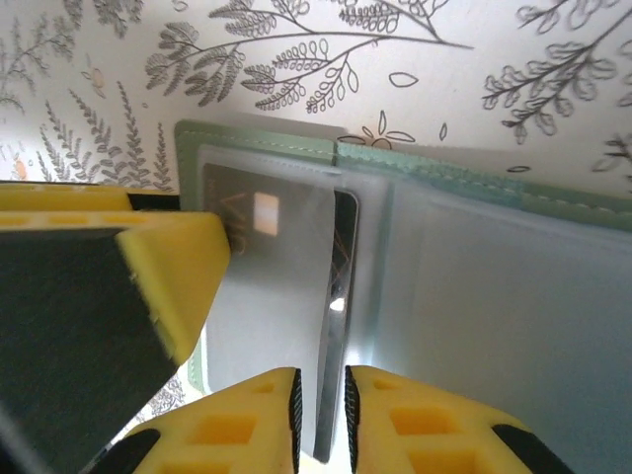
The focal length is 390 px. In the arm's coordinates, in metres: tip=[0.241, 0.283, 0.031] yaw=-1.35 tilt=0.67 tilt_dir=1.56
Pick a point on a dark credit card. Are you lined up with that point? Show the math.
Dark credit card: pixel (291, 252)
Going straight down, the gripper lands at: (357, 354)
Error right in the picture: about -0.021 m
Error up in the picture: about 0.025 m
Picture right, in the arm's axes = (cos(yaw), sin(yaw)) = (cos(-1.35), sin(-1.35)) = (0.219, -0.976)
Picture up, in the arm's axes = (-sin(yaw), cos(yaw)) = (0.976, 0.219)
Move = error right * picture right + error up * picture up = -0.021 * (0.219, -0.976) + 0.025 * (0.976, 0.219) = (0.020, 0.026) m
Target = tip + move = (0.241, 0.283) + (0.020, 0.026) = (0.261, 0.309) m
Distance to move = sqrt(0.020^2 + 0.026^2) = 0.033 m
Lined up (within 0.02 m)? 0.033 >= 0.02, so no
